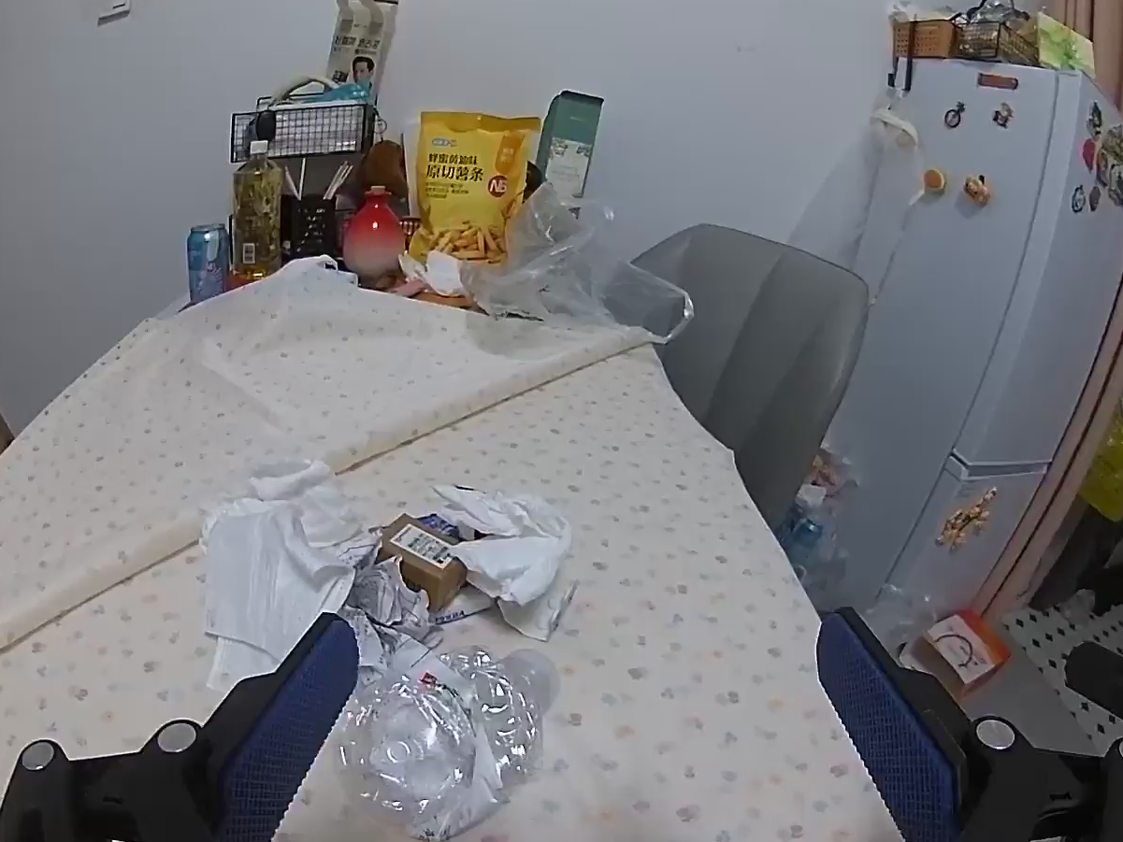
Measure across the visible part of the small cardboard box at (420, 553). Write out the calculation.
Actual size ≈ 5.0 cm
Edges: (391, 524), (458, 591)
Size in the image = √((458 - 391)² + (591 - 524)²) = 95 px
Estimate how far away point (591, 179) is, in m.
1.078
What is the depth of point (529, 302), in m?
0.584
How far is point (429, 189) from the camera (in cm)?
84.0
